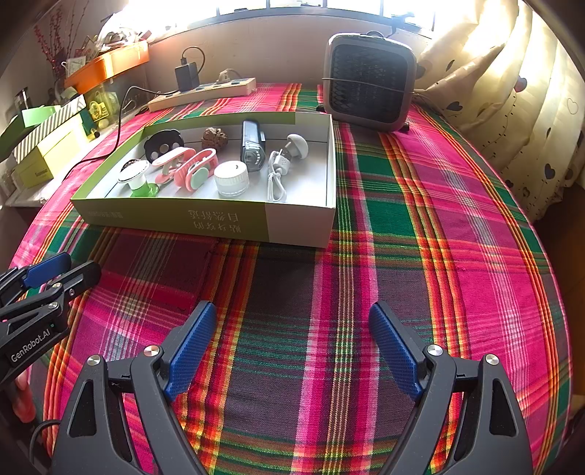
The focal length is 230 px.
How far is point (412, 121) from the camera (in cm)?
31.6
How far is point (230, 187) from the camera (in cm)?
16.8
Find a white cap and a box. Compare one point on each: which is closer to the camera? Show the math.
White cap: at (232, 182), depth ~ 16.5 cm
Box: at (301, 221), depth ~ 12.7 cm
Compare the depths: 12.7 < 16.5
Answer: box
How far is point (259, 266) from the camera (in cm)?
13.9
